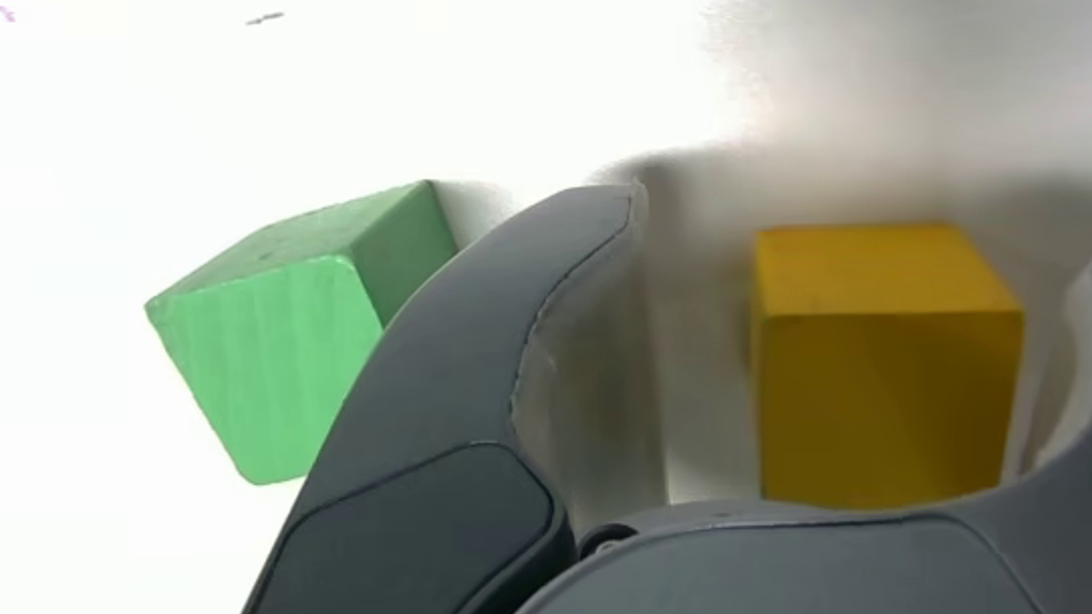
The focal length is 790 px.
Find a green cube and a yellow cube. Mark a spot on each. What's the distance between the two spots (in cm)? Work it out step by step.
Green cube: at (305, 327), depth ~ 13.2 cm
Yellow cube: at (885, 367), depth ~ 12.5 cm
Difference across the image ~ 9.5 cm
Depth difference = 13.2 - 12.5 = 0.7 cm
Total distance = sqrt(difference across the image**2 + depth difference**2) = sqrt(9.5**2 + 0.7**2) = 9.5 cm
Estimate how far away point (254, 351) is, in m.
0.134
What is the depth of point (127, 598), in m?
0.218
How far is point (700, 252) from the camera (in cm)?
16.3
